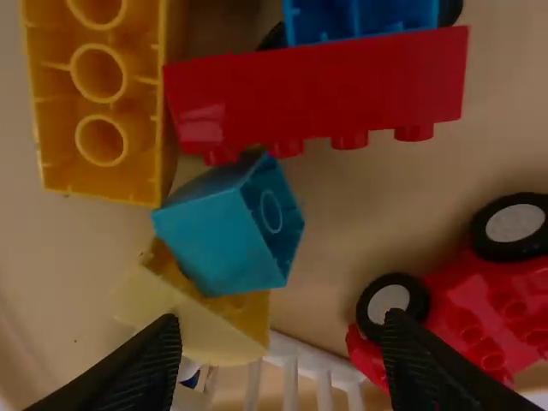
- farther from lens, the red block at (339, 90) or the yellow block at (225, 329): yellow block
